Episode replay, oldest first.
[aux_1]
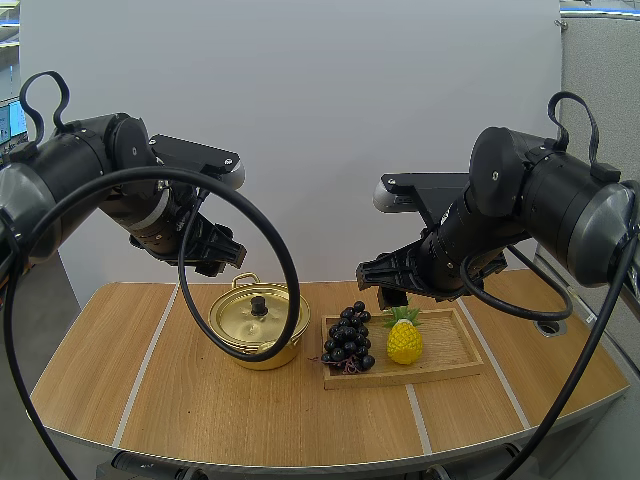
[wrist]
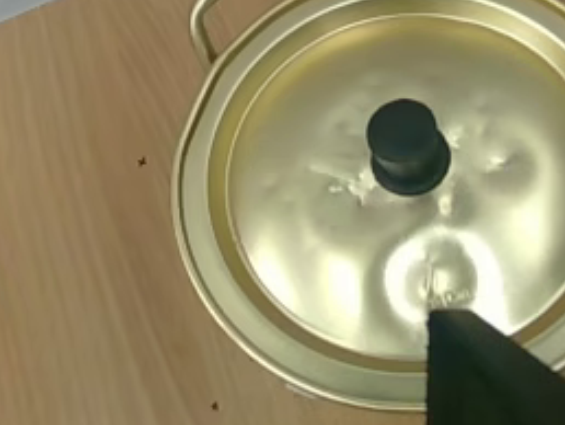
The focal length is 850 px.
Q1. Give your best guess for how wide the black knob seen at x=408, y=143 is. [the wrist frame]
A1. 2.5 centimetres

